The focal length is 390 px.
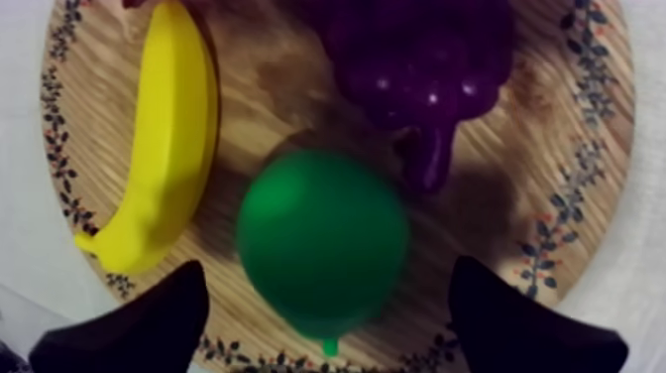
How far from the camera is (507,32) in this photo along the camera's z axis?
0.10 metres

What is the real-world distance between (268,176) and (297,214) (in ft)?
0.06

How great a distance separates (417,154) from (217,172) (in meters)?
0.10

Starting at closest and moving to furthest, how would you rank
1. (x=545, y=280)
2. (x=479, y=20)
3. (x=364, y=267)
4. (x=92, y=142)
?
(x=479, y=20), (x=364, y=267), (x=545, y=280), (x=92, y=142)

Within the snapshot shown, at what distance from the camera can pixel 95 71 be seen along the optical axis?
0.552 ft

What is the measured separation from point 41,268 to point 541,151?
34.1 centimetres

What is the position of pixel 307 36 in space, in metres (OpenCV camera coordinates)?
(-0.015, -0.062, 0.150)

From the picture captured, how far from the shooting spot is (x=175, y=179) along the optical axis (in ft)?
0.47

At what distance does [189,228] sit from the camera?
0.18m

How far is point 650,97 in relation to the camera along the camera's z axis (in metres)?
0.13

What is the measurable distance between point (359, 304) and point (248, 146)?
0.09 metres

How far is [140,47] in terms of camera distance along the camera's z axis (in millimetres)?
164

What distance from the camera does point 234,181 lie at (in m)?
0.17

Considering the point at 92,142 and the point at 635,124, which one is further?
the point at 92,142

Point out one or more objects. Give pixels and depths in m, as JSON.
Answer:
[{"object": "pear", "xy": [322, 238], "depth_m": 0.121}]

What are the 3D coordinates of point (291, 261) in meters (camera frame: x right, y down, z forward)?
(-0.017, 0.024, 0.123)

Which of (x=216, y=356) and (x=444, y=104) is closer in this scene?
(x=444, y=104)

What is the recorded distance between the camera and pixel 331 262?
0.399 feet
